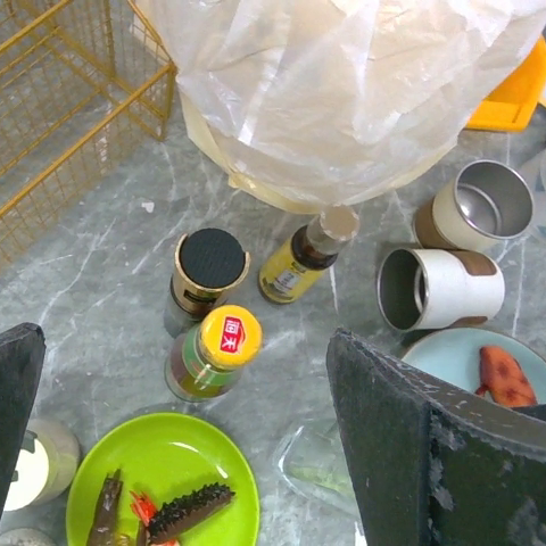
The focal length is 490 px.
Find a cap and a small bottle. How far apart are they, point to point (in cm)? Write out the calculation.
Cap: pixel (232, 336), depth ≈ 25.5 cm
Small bottle: pixel (305, 255), depth ≈ 36.0 cm
Offset across the image ≈ 7.6 cm
Depth offset = 36.0 - 25.5 = 10.5 cm
Straight-line distance = √(offset across the image² + depth offset²) = √(7.6² + 10.5²) = 13.0 cm
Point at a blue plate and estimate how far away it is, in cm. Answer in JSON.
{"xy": [443, 355], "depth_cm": 45.6}
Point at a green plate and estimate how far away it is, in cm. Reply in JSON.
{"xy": [172, 454], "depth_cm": 40.8}
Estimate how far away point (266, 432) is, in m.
0.429
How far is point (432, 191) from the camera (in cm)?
52.4
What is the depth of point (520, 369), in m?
0.454
